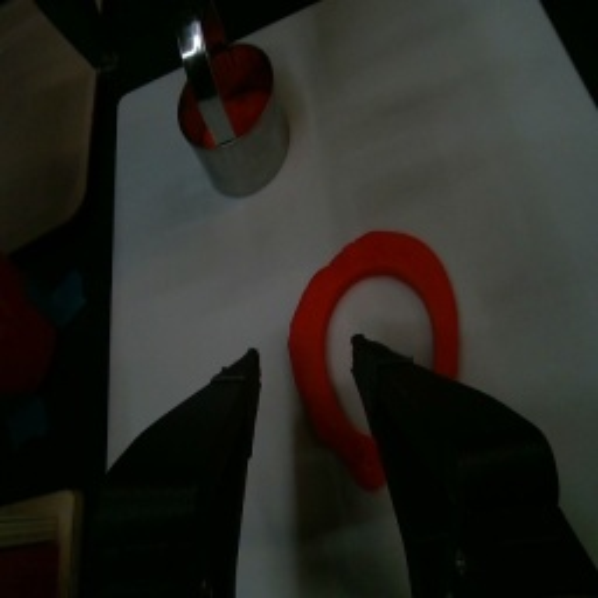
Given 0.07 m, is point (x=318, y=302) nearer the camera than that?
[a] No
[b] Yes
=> [a]
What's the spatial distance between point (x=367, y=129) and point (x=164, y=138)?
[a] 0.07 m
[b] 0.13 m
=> [b]
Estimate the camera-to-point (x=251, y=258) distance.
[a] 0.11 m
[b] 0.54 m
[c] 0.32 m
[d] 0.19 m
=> [d]
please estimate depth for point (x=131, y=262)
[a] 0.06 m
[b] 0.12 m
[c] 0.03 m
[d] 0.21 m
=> [d]
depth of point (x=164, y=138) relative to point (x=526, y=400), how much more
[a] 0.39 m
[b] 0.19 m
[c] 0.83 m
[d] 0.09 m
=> [d]
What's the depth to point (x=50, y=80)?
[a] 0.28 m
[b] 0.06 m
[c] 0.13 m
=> [a]
